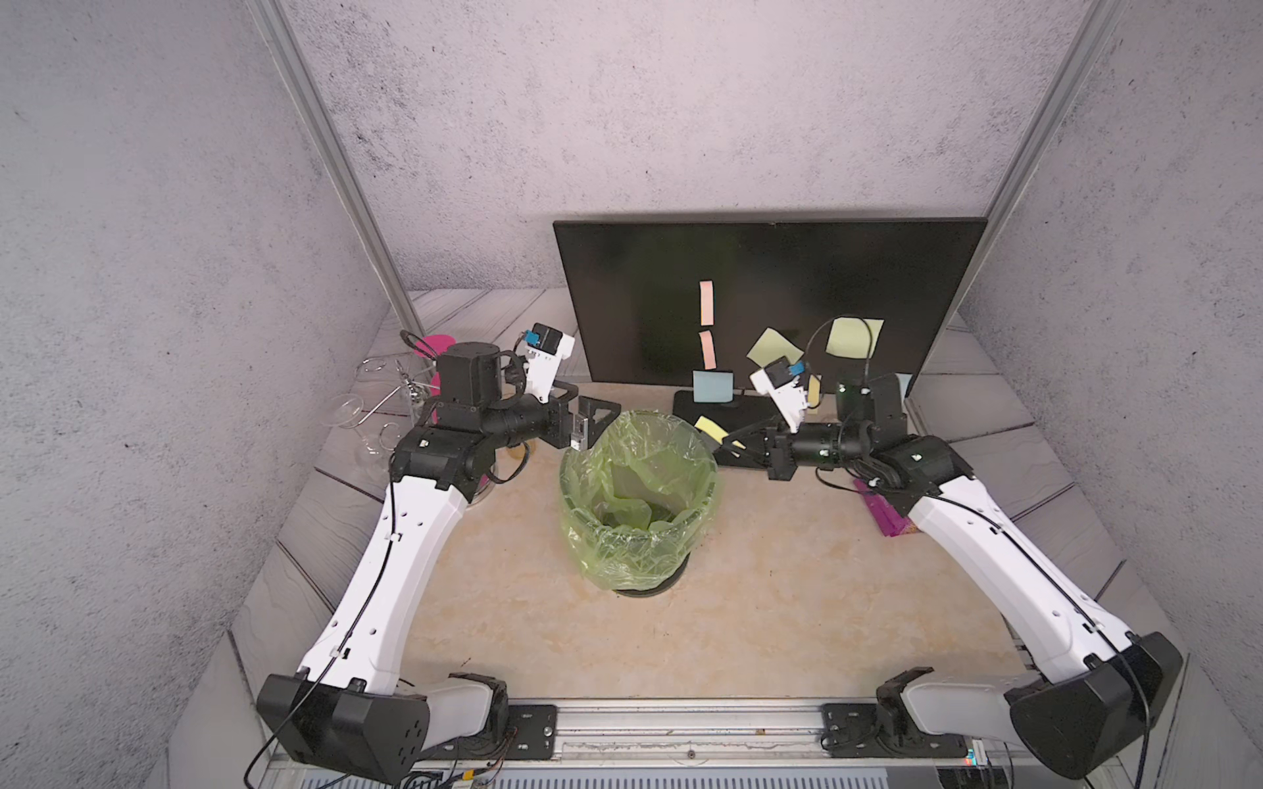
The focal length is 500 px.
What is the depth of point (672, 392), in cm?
119.7
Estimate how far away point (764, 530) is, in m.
0.966
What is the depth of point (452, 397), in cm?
52.4
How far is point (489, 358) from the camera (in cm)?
53.5
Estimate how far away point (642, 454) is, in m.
0.828
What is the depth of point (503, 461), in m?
1.082
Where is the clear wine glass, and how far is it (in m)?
(346, 409), 0.803 m
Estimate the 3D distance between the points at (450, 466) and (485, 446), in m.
0.047
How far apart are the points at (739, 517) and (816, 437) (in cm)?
41.7
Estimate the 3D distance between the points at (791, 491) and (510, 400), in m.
0.658
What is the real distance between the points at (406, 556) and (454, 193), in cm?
73.8
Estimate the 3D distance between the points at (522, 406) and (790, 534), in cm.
61.1
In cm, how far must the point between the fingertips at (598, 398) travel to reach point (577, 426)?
9.7
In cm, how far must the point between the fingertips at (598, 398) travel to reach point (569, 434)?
9.7
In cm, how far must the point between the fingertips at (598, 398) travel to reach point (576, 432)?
9.7
